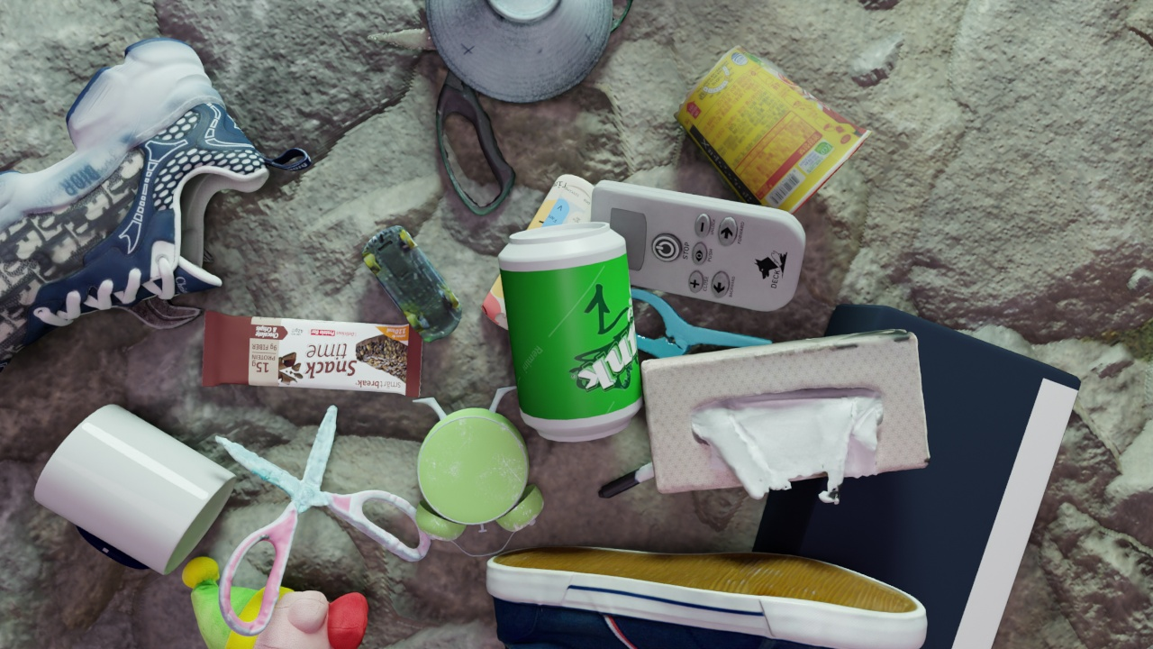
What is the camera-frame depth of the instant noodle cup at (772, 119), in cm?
59.3
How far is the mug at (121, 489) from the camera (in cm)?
57.8
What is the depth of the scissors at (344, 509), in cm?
57.5
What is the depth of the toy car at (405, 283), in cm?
60.5
